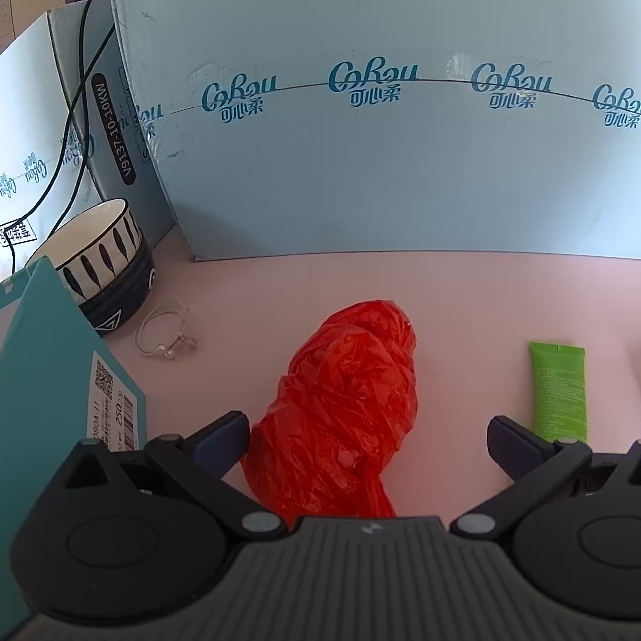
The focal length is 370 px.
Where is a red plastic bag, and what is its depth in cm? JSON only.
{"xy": [344, 410], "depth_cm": 12.2}
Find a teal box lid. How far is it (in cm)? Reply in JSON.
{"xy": [53, 377], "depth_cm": 11.1}
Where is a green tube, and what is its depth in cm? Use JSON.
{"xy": [557, 366], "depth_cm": 19.8}
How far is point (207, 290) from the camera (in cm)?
27.4
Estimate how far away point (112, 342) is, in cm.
24.2
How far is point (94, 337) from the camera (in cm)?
15.9
